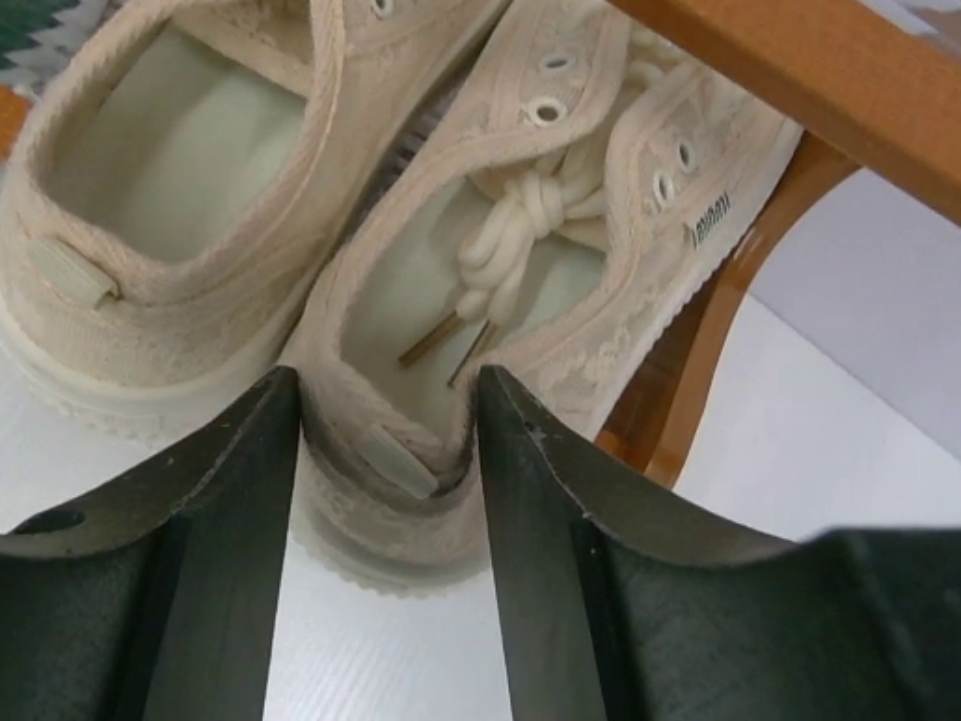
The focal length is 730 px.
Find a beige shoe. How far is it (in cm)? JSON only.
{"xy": [192, 166], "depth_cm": 16.3}
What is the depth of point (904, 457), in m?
0.447
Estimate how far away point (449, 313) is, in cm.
16.3
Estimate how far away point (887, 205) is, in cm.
34.2
